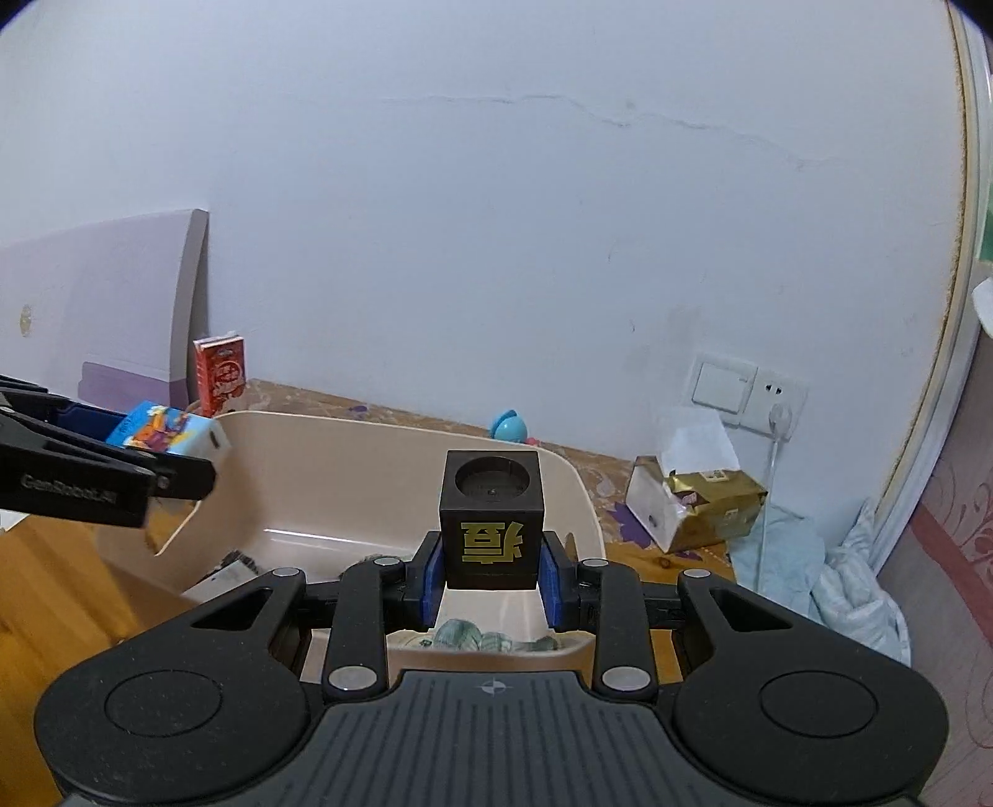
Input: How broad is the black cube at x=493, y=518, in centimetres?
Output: Approximately 2.9 centimetres.
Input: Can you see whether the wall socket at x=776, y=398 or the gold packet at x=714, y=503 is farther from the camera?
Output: The wall socket.
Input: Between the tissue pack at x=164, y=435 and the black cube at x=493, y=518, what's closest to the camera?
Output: Should be the black cube.
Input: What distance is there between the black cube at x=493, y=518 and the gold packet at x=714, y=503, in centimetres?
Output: The distance is about 39.0 centimetres.
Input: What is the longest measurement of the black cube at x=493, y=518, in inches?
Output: About 1.7 inches.
